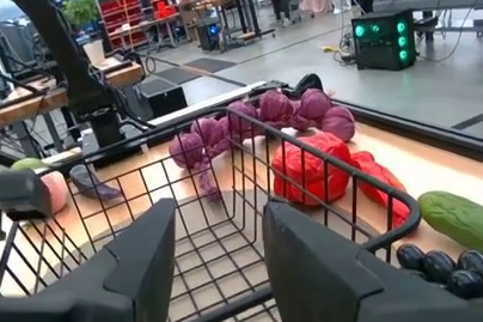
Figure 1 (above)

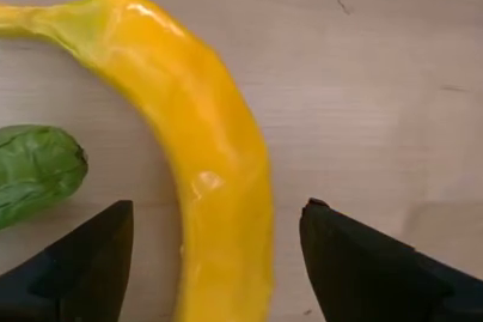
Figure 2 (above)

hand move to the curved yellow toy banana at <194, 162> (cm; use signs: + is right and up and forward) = -0.8, 1.4, 0.5
